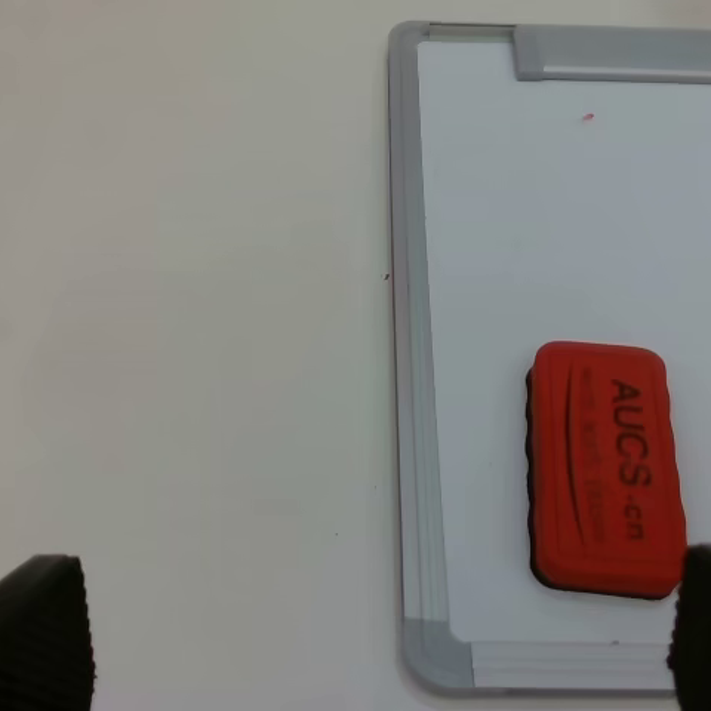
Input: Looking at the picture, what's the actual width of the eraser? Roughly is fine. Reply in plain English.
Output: I'd estimate 6 cm.
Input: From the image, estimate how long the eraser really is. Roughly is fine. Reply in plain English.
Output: That's around 11 cm.
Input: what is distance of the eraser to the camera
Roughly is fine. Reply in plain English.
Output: Approximately 37 cm.
